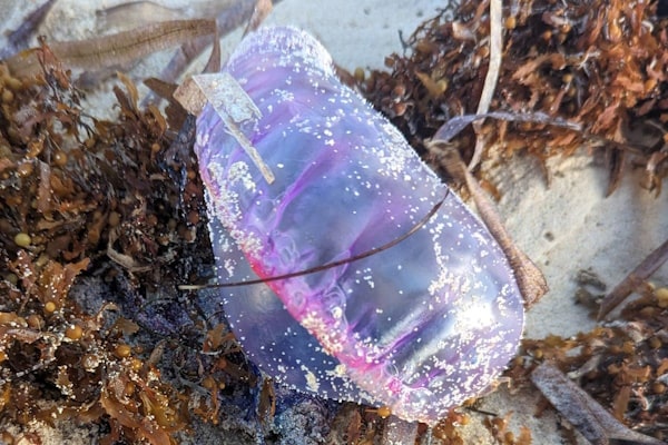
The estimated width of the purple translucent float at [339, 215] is 3.1 inches.
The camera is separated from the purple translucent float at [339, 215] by 11.6 inches.
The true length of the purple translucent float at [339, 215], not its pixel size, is 5.1 inches.
